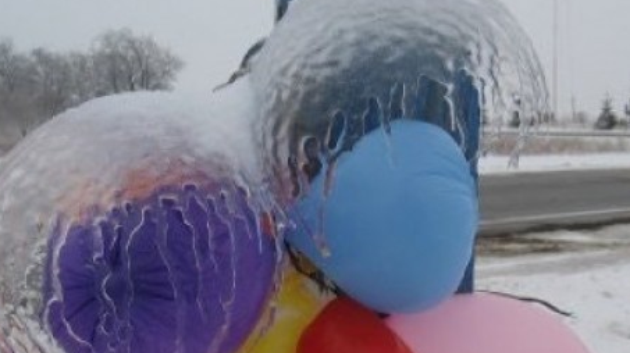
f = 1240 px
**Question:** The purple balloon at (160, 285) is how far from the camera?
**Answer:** From the lens, the purple balloon at (160, 285) is about 0.973 meters away.

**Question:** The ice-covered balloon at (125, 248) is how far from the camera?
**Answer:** From the lens, the ice-covered balloon at (125, 248) is about 0.957 meters away.

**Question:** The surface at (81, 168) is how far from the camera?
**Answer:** From the lens, the surface at (81, 168) is about 0.963 meters away.

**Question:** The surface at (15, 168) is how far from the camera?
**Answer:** From the lens, the surface at (15, 168) is about 0.982 meters away.

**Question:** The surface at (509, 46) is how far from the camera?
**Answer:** From the lens, the surface at (509, 46) is about 1.047 meters away.

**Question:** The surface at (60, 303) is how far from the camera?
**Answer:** From the lens, the surface at (60, 303) is about 0.957 meters away.

